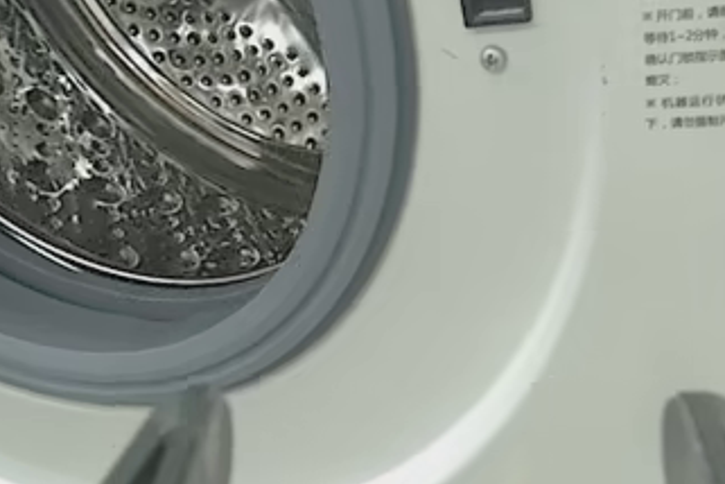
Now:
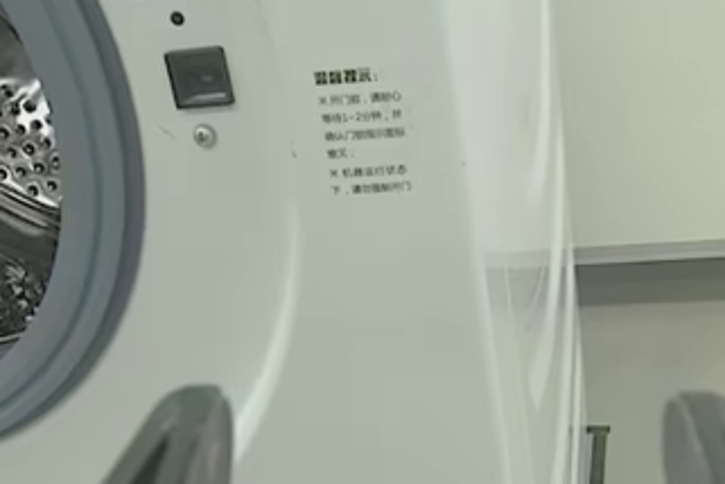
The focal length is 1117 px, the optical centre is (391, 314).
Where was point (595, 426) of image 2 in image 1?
out of view
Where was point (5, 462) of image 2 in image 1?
[244, 410]
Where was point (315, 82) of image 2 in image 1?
out of view
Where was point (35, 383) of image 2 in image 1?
[287, 325]
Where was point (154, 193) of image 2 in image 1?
[429, 122]
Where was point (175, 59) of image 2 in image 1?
out of view
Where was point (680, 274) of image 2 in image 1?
out of view
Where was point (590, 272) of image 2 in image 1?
out of view
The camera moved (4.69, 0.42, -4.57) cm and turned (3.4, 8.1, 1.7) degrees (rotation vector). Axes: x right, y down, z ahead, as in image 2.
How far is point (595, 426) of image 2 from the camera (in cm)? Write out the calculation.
In image 1: out of view, so can't triangulate
Depth by eye ≈ 96.0 cm
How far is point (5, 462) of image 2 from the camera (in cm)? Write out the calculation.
In image 1: (244, 410)
Lens distortion: small
Corrected for the turn = (244, 410) rotated by (-3.4, -8.1, -1.7) degrees = (82, 488)
Disparity in x = 82 − 5 = 77 px
Pixels from centre = 82 − 391 = -309 px
Depth = (focal length × move right − pixels from centre × move ahead) / disparity = (1117 × 4.69 − (-309) × (-4.57)) / 77 = (5238.73 − 1412.13) / 77 = 3826.6 / 77 = 49.7 cm
